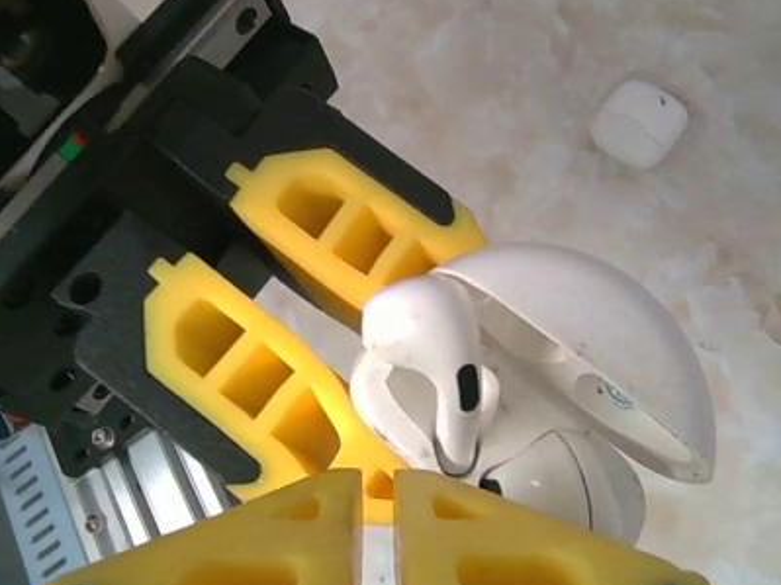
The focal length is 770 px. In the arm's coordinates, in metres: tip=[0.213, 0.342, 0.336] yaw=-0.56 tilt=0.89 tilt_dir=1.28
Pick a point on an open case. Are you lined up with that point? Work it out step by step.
Open case: at (609, 355)
Where the gripper would land if lowered straight down: (574, 528)
Error right in the picture ~ 0.029 m
Error up in the picture ~ 0.019 m
Picture right, in the arm's axes = (cos(yaw), sin(yaw)) = (cos(-0.56), sin(-0.56)) = (0.847, -0.531)
Picture up, in the arm's axes = (-sin(yaw), cos(yaw)) = (0.531, 0.847)
Move = error right * picture right + error up * picture up = 0.029 * (0.847, -0.531) + 0.019 * (0.531, 0.847) = (0.035, 0.001) m
Goal = tip + move = (0.213, 0.342) + (0.035, 0.001) = (0.248, 0.343) m
Length of the move = sqrt(0.035**2 + 0.001**2) = 0.035 m
Lined up (within 0.02 m)? 0.035 >= 0.02, so no
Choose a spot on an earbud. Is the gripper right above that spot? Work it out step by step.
Earbud: at (433, 355)
Where the gripper would land if lowered straight down: (574, 528)
Error right in the picture ~ 0.007 m, ignoring height (the point only appears left of the landing spot because of the viewpoint)
Error up in the picture ~ 0.020 m
Picture right, in the arm's axes = (cos(yaw), sin(yaw)) = (cos(-0.56), sin(-0.56)) = (0.847, -0.531)
Picture up, in the arm's axes = (-sin(yaw), cos(yaw)) = (0.531, 0.847)
Move = error right * picture right + error up * picture up = 0.007 * (0.847, -0.531) + 0.020 * (0.531, 0.847) = (0.017, 0.013) m
Goal = tip + move = (0.213, 0.342) + (0.017, 0.013) = (0.230, 0.355) m
Length of the move = sqrt(0.017**2 + 0.013**2) = 0.021 m
Lined up (within 0.02 m)? 0.021 >= 0.02, so no
